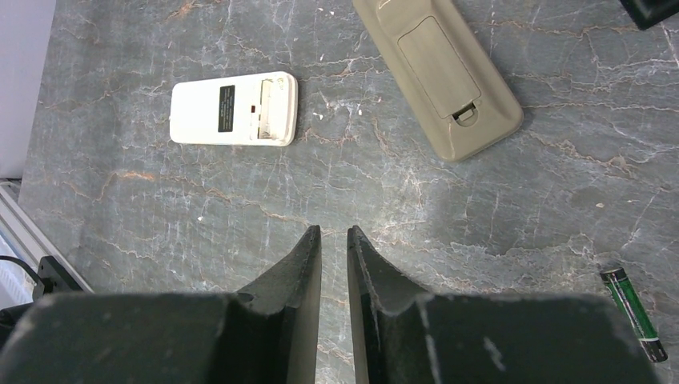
Between the point at (251,177) and the point at (564,76), which is nearer the lens?
The point at (564,76).
Out of the point at (22,234) and the beige remote at (439,76), which one is the farther away?
The point at (22,234).
What depth does the camera see the point at (607,34) at?
171 mm.
